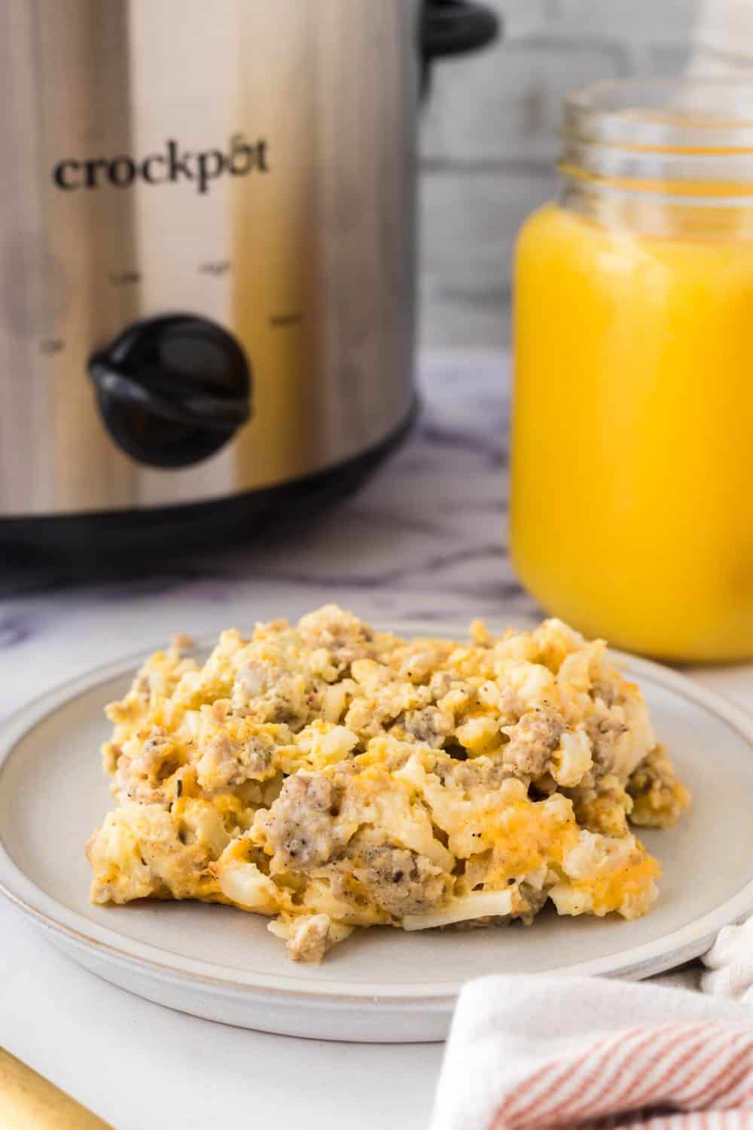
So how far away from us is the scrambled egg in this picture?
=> Roughly 51.0 cm.
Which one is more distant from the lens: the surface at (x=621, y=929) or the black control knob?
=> The black control knob.
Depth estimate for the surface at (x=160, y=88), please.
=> Roughly 64.3 cm.
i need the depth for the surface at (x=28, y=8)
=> Roughly 62.1 cm.
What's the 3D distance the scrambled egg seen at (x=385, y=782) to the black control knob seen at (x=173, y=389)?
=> Roughly 18.6 cm.
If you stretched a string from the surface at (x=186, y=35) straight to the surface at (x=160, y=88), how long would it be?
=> Roughly 1.7 cm.
